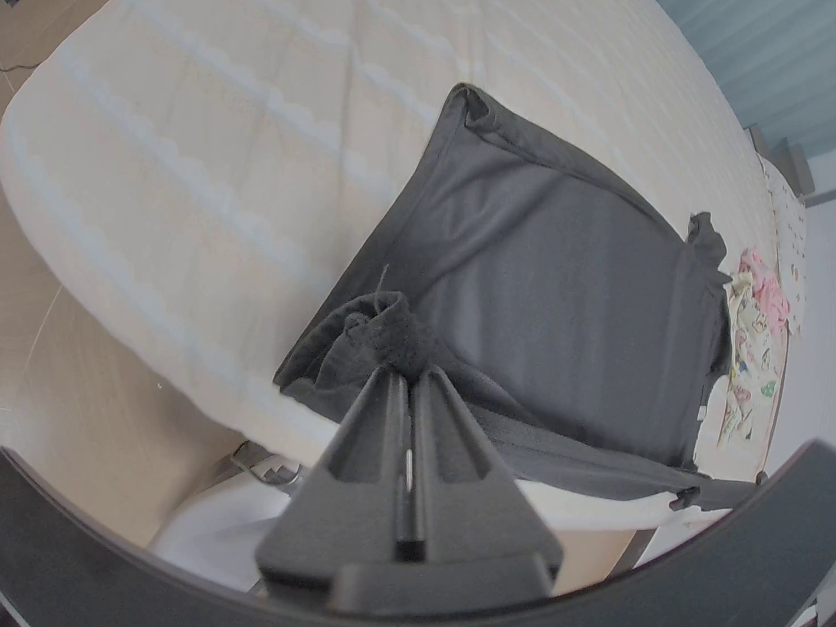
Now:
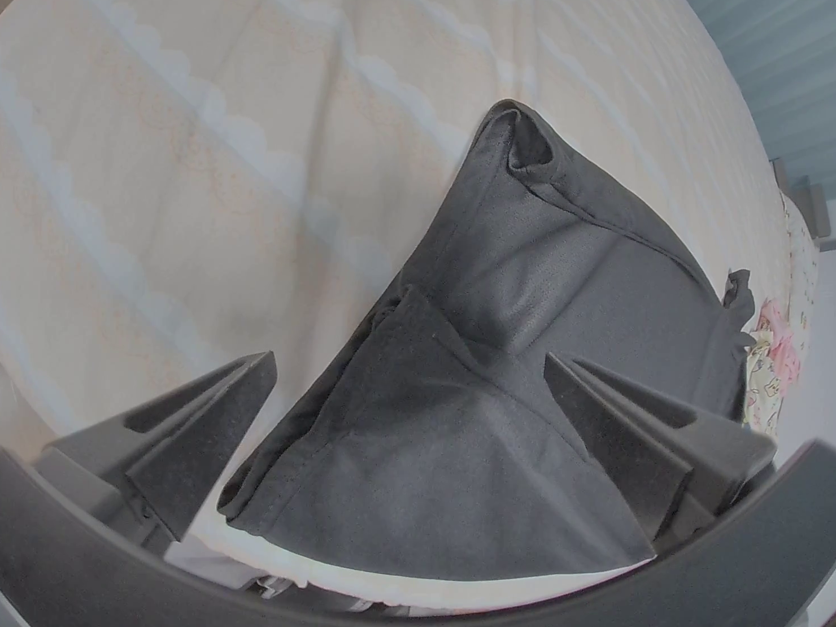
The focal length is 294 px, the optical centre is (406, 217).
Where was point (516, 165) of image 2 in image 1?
[470, 122]
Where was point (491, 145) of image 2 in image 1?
[453, 111]
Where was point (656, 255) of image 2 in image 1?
[601, 190]
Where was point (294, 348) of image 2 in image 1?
[338, 239]
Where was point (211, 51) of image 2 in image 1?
[267, 64]
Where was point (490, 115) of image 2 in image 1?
[451, 94]
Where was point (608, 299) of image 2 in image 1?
[558, 217]
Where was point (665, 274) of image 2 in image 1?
[612, 206]
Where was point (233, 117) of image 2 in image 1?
[289, 104]
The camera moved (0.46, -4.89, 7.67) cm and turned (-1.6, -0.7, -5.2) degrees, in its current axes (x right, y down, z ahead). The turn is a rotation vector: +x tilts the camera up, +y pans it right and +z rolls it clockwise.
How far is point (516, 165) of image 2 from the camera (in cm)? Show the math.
Same point in image 1: (470, 122)
Lens distortion: small
With the camera's turn undone = (470, 122) rotated by (1.6, 0.7, 5.2) degrees = (483, 119)
Disparity in y = 119 − 165 = -46 px
Pixels from centre = 119 − 217 = -98 px
Depth = (focal length × move down − pixels from centre × move ahead) / disparity = (294 × (-4.89) − (-98) × 7.67) / (-46) = (-1437.66 − (-751.66)) / (-46) = -686 / (-46) = 14.9 cm
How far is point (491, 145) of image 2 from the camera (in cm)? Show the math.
Same point in image 1: (453, 111)
Lens distortion: small
With the camera's turn undone = (453, 111) rotated by (1.6, 0.7, 5.2) degrees = (467, 106)
Disparity in y = 106 − 145 = -39 px
Pixels from centre = 106 − 217 = -111 px
Depth = (focal length × move down − pixels from centre × move ahead) / disparity = (294 × (-4.89) − (-111) × 7.67) / (-39) = (-1437.66 − (-851.37)) / (-39) = -586.29 / (-39) = 15.0 cm
